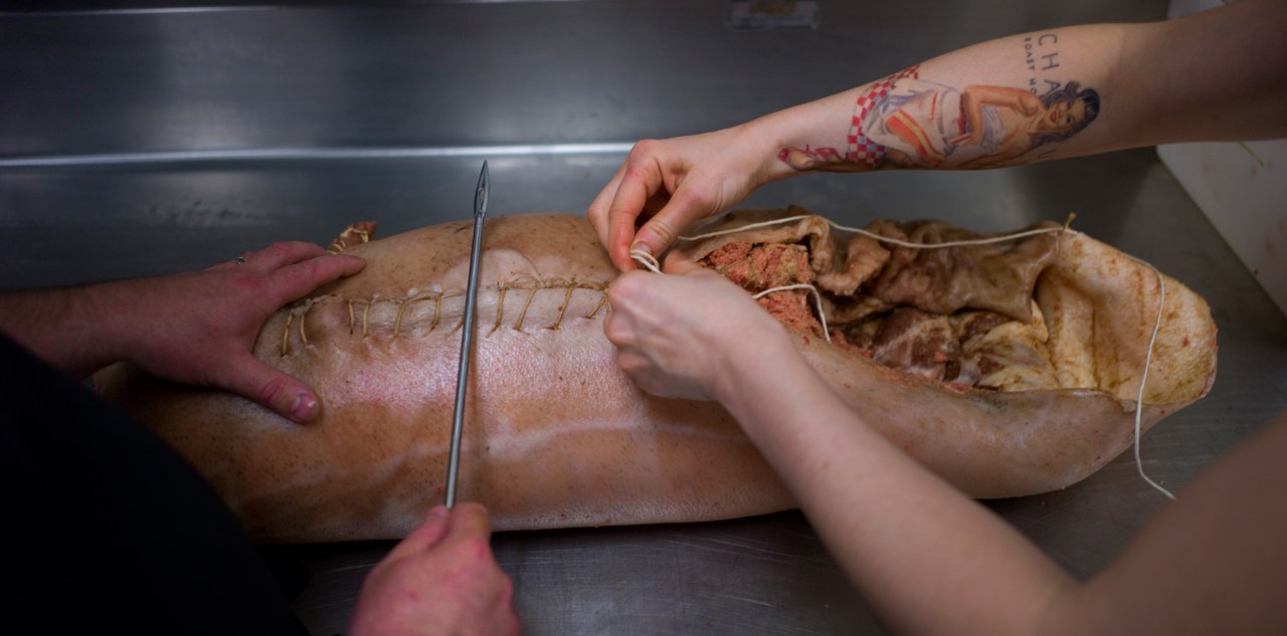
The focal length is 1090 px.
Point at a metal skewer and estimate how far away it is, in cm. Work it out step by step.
Position in the image: (467, 336)
Edge pixels: (448, 507), (484, 161)
Apparent span = √((484 − 448)² + (507 − 161)²) = 348 px
Real span ≈ 23.5 cm
Depth = focal length × real span ÷ apparent span = 1090 × 23.5 ÷ 348 = 73.6 cm
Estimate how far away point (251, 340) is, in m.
0.754
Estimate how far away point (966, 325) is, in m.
0.858
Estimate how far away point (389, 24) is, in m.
1.100
